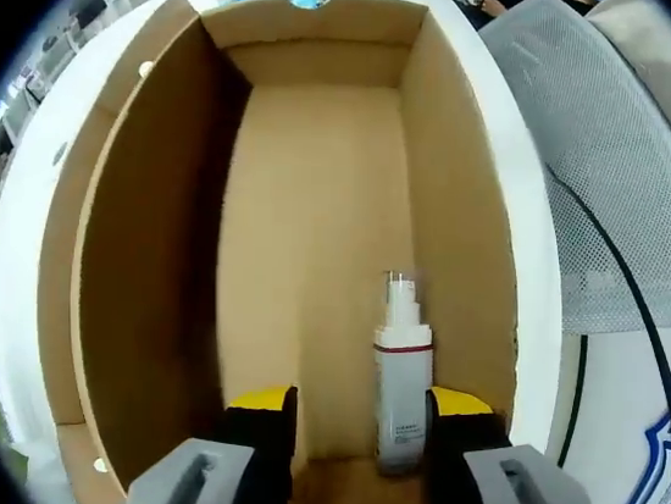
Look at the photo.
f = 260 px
The z-distance from the camera to the brown cardboard shoe box located at (x=326, y=197) is 0.161 metres.
Of the surface at (x=534, y=380) and the small white pump bottle located at (x=401, y=378), the camera is farther from the surface at (x=534, y=380).
The distance separating the small white pump bottle located at (x=401, y=378) and the brown cardboard shoe box located at (x=326, y=197) is roughly 0.114 metres.
The depth gap between the surface at (x=408, y=419) and the farther surface at (x=541, y=405) is 0.036 metres.
The surface at (x=157, y=261) sits 0.111 metres from the camera.
The real-world distance between the surface at (x=325, y=396) and the surface at (x=541, y=405) is approximately 0.186 metres.
